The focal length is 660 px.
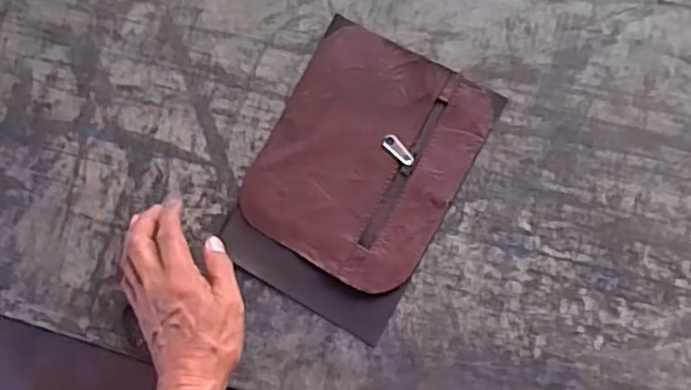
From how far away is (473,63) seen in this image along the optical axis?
54.4cm

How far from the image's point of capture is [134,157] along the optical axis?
1.890 feet

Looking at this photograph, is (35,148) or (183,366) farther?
(35,148)

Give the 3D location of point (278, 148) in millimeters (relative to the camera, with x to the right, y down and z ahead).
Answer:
(-57, -39, 557)

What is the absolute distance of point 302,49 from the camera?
565mm

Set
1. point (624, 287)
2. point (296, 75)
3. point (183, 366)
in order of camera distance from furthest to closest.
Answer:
point (296, 75)
point (624, 287)
point (183, 366)

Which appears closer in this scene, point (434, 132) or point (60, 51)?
point (434, 132)

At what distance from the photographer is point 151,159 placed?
57.4 cm

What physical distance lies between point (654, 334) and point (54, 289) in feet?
1.625

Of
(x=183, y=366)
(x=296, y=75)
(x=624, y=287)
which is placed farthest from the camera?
(x=296, y=75)

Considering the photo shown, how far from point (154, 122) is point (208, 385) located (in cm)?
23.7

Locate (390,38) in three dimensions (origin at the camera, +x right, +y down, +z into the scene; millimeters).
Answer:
(38, -132, 556)

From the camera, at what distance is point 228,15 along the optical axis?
1.898ft

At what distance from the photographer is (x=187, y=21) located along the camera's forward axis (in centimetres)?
58.2

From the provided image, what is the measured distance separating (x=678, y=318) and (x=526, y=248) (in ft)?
0.406

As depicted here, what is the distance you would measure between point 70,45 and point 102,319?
0.248 m

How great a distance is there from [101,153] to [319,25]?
0.221 meters

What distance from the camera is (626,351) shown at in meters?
0.505

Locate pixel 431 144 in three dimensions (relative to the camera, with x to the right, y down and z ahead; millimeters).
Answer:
(70, -41, 537)

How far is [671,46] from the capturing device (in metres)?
0.527

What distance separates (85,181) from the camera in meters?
0.580

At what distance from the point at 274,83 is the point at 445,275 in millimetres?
216

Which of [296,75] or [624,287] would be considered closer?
[624,287]
